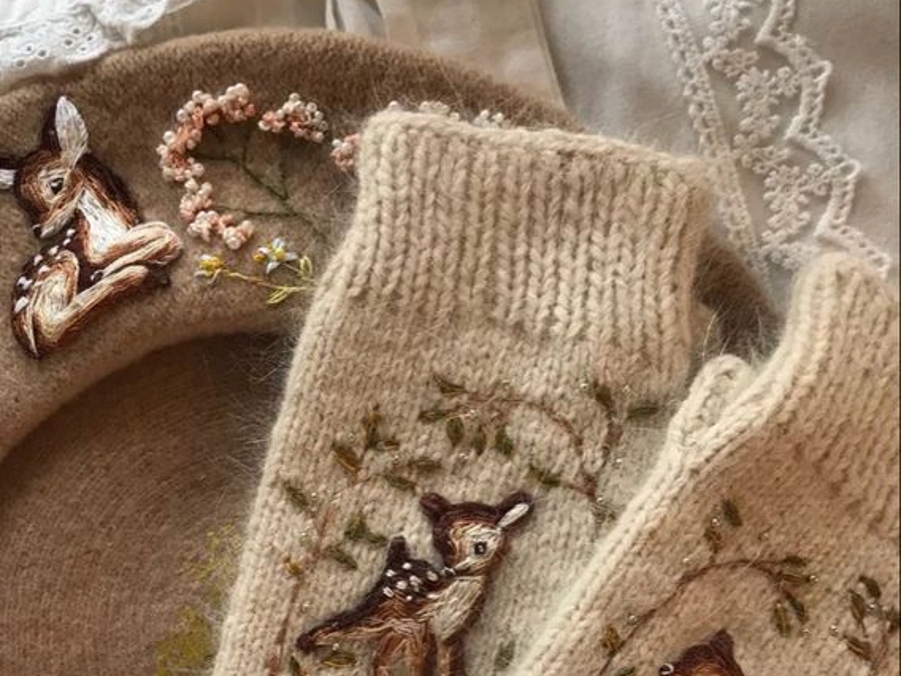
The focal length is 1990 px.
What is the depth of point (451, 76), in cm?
51.6
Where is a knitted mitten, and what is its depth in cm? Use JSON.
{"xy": [421, 507], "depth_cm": 50.3}
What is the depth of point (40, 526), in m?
0.519
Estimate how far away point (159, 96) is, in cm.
51.2
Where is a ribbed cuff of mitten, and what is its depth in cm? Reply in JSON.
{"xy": [530, 238], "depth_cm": 50.4}
